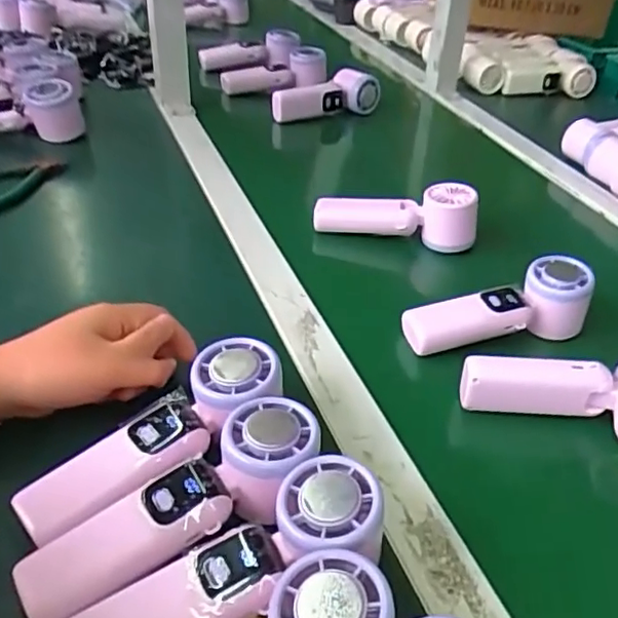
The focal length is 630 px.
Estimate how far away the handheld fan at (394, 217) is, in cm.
66.2
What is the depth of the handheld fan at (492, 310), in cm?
53.6
